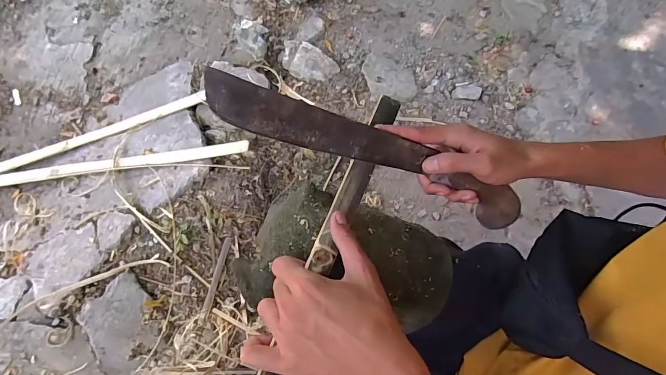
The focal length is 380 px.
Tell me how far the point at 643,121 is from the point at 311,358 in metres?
1.253

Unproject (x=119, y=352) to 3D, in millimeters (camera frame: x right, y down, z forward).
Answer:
(-451, 348, 806)

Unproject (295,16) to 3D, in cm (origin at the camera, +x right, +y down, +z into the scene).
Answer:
(-12.0, -55.2, 123.2)

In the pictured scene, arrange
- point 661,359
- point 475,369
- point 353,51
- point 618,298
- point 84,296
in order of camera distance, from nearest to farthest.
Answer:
1. point 661,359
2. point 618,298
3. point 475,369
4. point 84,296
5. point 353,51

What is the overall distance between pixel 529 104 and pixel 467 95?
0.618 feet

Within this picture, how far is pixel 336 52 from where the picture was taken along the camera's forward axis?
1.185 meters

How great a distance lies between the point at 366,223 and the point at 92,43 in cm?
125.5

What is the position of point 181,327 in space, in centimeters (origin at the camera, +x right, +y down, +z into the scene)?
(-33.5, 31.0, 84.3)

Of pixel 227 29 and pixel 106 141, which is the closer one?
pixel 106 141

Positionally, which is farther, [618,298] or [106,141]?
[106,141]

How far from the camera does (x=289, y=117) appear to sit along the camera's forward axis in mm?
369

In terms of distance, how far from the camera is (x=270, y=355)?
0.318 metres

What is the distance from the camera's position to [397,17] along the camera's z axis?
4.067 ft

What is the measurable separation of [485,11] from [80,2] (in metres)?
1.387

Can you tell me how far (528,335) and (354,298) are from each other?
200 mm

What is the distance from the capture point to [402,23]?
1227mm

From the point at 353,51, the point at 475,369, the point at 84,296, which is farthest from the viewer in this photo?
the point at 353,51

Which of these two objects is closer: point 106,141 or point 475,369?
point 475,369

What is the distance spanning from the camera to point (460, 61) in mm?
1175

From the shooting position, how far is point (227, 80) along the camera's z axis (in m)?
0.342

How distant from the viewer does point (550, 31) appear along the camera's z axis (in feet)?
3.994

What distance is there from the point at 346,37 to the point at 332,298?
3.445 ft

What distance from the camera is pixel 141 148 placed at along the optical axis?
101.1cm
